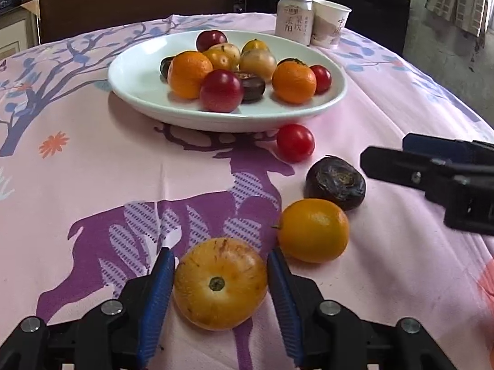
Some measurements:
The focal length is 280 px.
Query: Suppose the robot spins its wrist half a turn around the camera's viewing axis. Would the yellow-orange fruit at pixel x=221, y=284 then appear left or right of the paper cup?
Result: Right
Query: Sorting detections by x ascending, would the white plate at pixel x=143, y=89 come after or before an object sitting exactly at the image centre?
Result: Before
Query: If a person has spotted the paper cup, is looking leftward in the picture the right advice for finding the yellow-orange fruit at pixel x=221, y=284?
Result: Yes
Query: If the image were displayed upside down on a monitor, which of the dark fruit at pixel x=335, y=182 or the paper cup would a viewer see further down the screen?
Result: The paper cup
